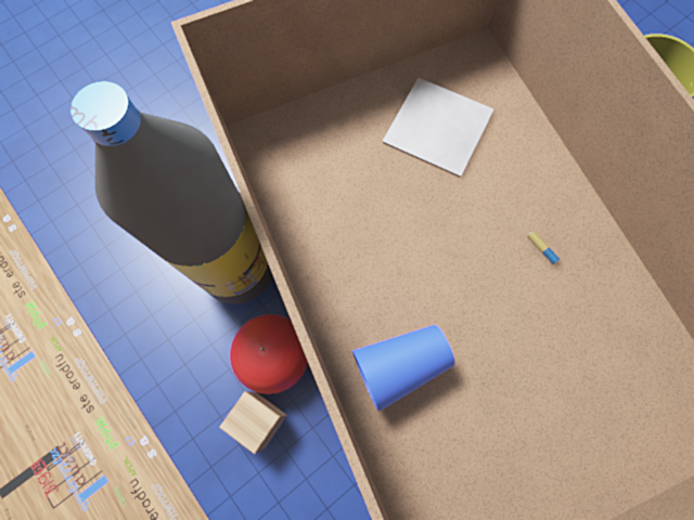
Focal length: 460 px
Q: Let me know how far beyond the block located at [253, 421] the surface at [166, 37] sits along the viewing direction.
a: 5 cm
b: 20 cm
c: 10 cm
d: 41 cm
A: b
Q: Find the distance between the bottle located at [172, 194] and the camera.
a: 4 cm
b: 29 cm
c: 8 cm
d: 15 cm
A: b
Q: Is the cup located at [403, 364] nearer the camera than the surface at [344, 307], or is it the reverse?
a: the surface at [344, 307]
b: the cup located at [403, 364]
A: b
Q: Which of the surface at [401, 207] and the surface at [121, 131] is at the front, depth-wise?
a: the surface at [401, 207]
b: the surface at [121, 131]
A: b
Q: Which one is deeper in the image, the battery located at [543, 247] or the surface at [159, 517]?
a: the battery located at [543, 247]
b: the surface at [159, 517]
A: b
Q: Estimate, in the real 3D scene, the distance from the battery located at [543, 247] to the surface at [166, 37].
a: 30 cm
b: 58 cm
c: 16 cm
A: b
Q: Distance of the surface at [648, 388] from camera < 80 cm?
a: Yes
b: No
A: a
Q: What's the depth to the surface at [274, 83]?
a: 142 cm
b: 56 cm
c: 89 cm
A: b
